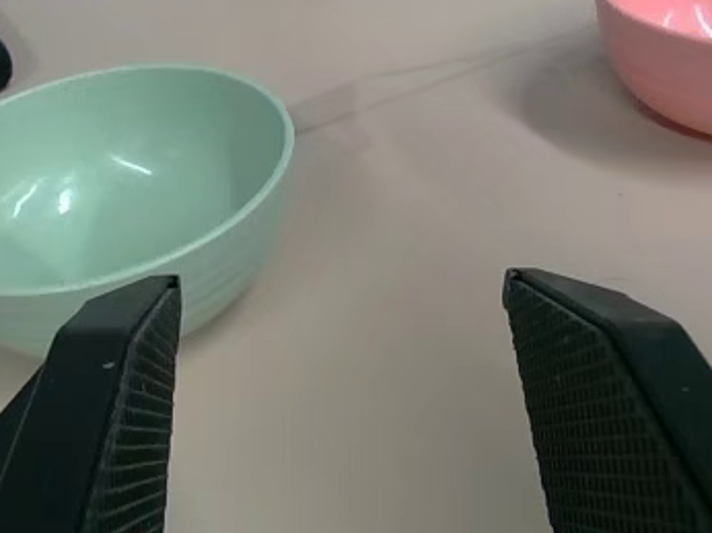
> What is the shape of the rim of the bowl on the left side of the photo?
The rim of the bowl is rounded.
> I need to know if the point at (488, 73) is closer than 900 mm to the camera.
Yes
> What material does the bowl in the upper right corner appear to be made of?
Glossy, hard plastic
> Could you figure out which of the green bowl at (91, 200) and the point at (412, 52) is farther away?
point at (412, 52)
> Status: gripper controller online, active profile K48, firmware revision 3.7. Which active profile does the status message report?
The status message reports that the active profile is K48.
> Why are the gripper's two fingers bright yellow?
They are black, not yellow.
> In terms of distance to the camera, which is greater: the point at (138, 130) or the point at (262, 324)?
point at (138, 130)
